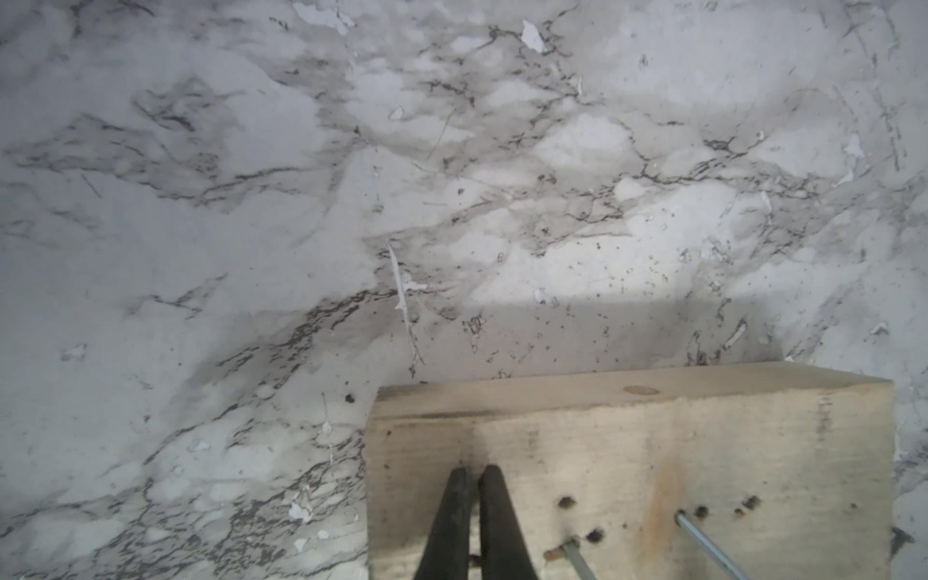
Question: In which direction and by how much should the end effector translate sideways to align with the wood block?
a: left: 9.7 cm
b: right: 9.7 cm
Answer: b: right: 9.7 cm

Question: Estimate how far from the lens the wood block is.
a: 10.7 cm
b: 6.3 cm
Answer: a: 10.7 cm

